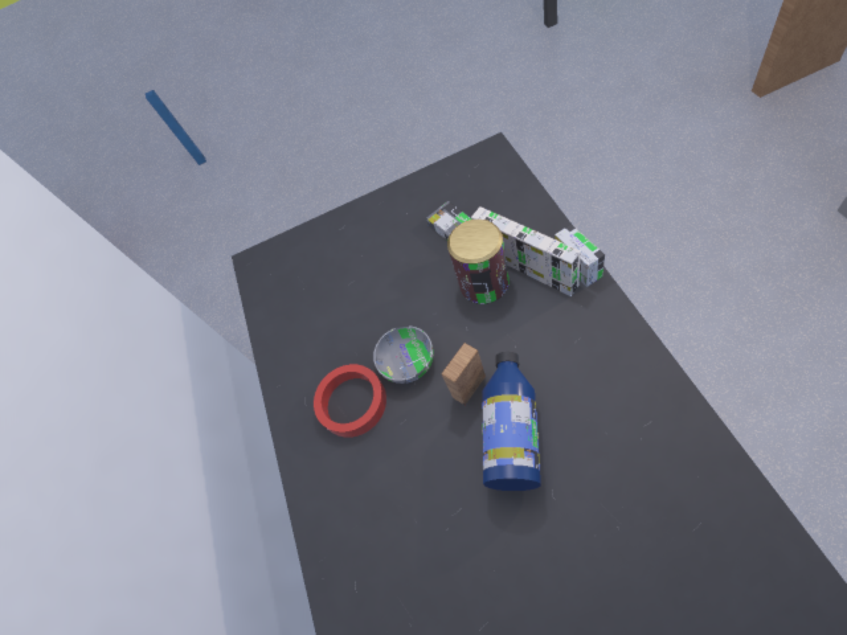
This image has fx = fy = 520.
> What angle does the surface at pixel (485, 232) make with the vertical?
roughly 90°
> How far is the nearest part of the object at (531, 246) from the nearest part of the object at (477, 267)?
roughly 0.3 inches
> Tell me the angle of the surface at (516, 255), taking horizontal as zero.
roughly 90°
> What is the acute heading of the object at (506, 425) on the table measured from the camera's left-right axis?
roughly 87°
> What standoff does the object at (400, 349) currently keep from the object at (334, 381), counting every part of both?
roughly 0.3 inches
